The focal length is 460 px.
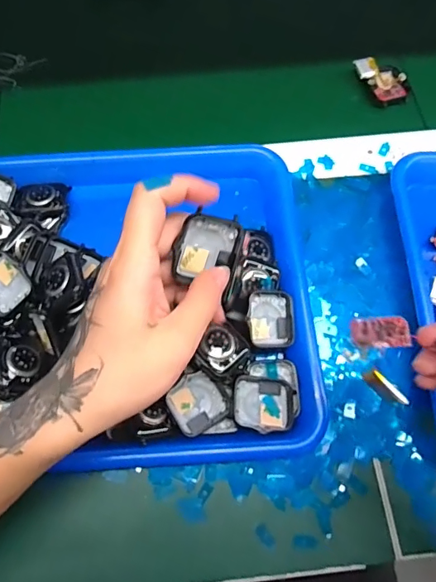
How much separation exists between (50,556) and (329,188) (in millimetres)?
364

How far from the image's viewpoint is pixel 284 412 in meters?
0.343

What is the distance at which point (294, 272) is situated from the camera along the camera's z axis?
14.47 inches

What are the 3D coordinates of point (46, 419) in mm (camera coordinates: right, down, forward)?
(-86, 64, 227)

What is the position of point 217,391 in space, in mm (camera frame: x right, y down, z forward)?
(-2, 72, 344)

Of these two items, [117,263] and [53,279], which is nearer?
[117,263]

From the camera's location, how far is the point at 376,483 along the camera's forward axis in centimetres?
35.2

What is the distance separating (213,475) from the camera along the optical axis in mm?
342

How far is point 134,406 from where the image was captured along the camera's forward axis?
0.783ft

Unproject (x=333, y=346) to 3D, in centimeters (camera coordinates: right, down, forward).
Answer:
(8.8, 4.2, 37.2)

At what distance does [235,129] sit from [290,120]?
6.3 cm

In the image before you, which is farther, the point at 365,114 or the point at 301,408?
the point at 365,114

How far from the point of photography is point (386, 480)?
35.4cm

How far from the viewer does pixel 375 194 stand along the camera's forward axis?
42.4 cm

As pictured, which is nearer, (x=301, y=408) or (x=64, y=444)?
(x=64, y=444)

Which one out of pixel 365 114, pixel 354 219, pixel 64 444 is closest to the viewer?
pixel 64 444

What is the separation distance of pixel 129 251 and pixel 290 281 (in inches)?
6.68

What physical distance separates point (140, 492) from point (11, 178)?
27.2 centimetres

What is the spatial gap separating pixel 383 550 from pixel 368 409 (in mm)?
93

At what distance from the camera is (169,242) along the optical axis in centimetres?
26.3

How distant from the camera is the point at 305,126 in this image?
0.516 m

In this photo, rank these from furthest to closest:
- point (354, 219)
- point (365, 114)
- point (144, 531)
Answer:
point (365, 114) > point (354, 219) > point (144, 531)

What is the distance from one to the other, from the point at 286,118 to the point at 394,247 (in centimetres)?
20.2
